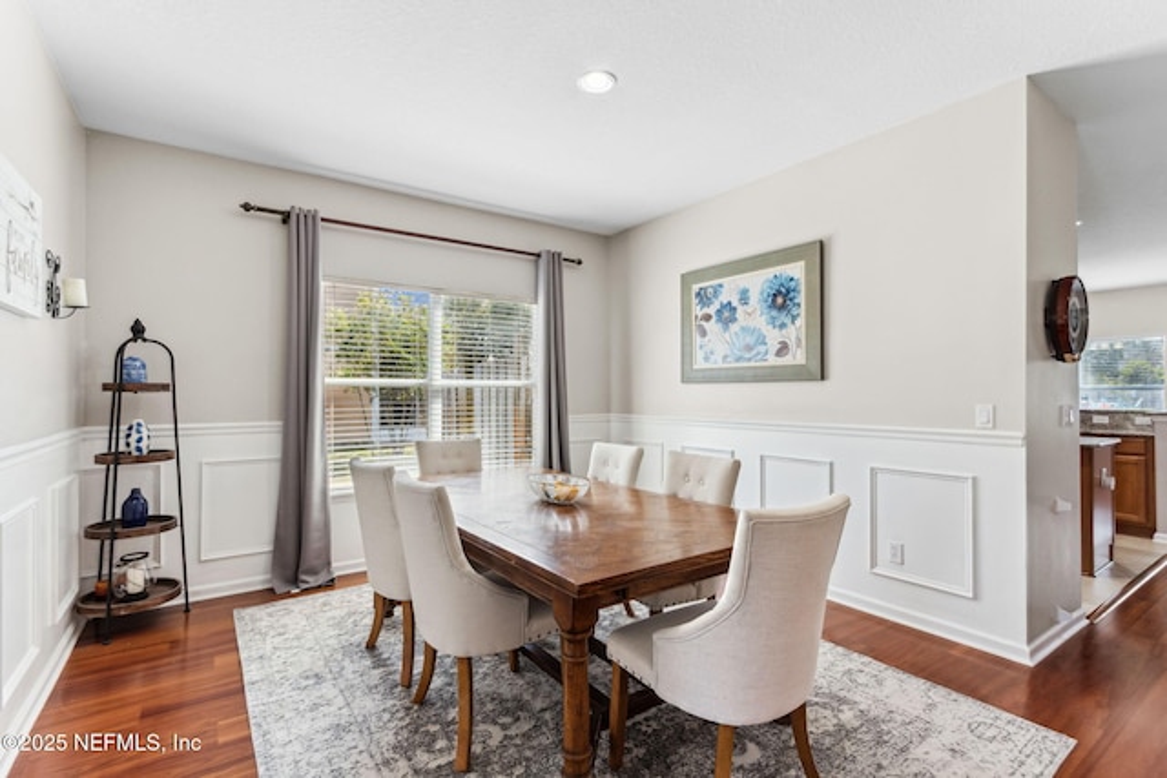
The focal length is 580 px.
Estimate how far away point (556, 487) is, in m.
2.65
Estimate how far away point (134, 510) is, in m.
3.02
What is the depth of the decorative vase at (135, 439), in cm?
301.4
